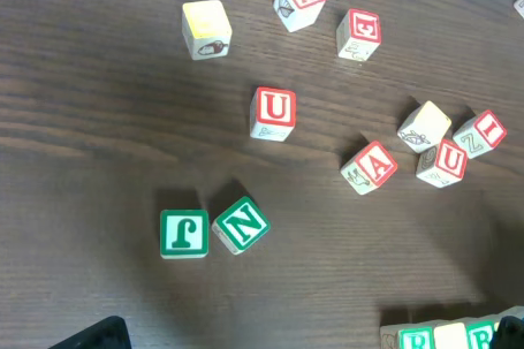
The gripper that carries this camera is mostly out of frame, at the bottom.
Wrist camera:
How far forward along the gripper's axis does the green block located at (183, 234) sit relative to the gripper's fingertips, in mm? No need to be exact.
143

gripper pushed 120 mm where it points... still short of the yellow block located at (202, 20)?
yes

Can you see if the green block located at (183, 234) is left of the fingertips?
yes

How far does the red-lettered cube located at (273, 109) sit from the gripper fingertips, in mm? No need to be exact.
221

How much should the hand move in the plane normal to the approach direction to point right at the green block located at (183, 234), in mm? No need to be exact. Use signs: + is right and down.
[-82, 53]

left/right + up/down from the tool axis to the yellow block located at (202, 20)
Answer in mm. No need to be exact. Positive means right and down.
[-80, -75]

